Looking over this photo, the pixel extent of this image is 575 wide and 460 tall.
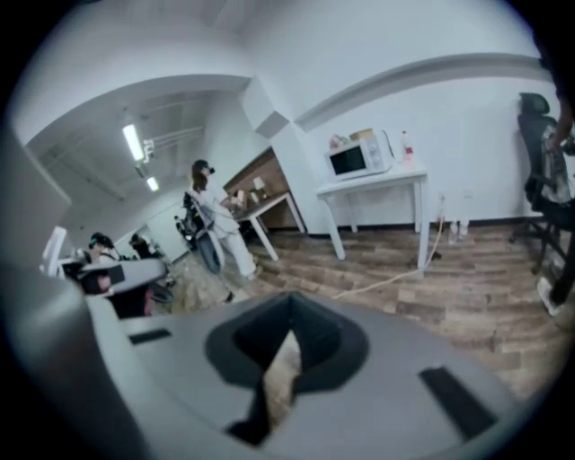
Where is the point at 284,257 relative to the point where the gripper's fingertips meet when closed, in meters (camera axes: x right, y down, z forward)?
(-0.103, 0.390, 1.725)

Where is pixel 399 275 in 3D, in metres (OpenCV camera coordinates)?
(0.846, 0.395, 0.864)

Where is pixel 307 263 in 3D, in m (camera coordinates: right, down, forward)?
(0.177, 0.440, 1.508)

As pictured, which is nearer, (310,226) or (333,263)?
(333,263)

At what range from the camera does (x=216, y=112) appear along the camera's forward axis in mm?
1808

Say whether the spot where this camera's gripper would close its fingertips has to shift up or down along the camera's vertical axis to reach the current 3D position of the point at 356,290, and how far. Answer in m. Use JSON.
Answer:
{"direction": "down", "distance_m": 0.464}

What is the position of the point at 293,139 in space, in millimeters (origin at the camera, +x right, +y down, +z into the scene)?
(11, -930, 1315)

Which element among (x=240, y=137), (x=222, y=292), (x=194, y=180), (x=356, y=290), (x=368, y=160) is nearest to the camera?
(x=368, y=160)

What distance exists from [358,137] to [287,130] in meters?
0.878

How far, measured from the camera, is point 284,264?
1.672 metres

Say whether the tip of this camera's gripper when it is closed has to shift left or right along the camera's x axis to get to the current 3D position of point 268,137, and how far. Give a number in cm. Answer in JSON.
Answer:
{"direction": "left", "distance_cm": 29.0}

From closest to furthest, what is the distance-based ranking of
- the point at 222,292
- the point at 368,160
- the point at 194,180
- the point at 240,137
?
the point at 368,160 < the point at 194,180 < the point at 222,292 < the point at 240,137

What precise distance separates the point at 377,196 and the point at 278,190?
147.7 cm

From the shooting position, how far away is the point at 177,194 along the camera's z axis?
4.288 meters

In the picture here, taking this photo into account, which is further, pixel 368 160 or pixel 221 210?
pixel 221 210

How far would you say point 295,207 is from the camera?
212.0 centimetres

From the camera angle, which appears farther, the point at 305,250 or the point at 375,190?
the point at 305,250

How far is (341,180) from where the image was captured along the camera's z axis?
1.017 metres

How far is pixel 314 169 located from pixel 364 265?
1118mm

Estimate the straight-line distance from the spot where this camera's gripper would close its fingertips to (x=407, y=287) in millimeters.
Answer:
1125

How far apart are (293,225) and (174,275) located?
380.3 cm

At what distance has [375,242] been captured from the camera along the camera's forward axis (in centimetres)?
131.2

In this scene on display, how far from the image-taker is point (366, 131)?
689mm

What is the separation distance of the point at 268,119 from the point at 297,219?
1.473 metres

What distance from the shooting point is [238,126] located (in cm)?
173.2

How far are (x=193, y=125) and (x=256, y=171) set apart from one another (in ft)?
7.269

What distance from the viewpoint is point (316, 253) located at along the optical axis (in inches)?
63.08
